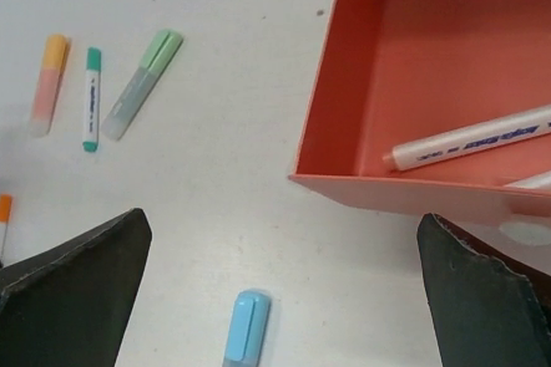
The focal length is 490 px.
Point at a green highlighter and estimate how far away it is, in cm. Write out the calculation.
Location: (166, 44)
Edge pixels: (109, 137), (173, 31)
Apparent span = sqrt((173 - 109)**2 + (137 - 31)**2) = 124 px
Physical span ~ 11.8 cm
Distance = focal length * physical span / apparent span = 490 * 11.8 / 124 = 46.6 cm
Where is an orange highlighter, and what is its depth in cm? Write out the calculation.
Location: (57, 44)
Edge pixels: (37, 135), (59, 35)
Apparent span = sqrt((59 - 37)**2 + (135 - 35)**2) = 102 px
Physical span ~ 11.6 cm
Distance = focal length * physical span / apparent span = 490 * 11.6 / 102 = 55.7 cm
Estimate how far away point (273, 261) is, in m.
0.347
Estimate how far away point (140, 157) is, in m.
0.444
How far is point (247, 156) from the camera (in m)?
0.389
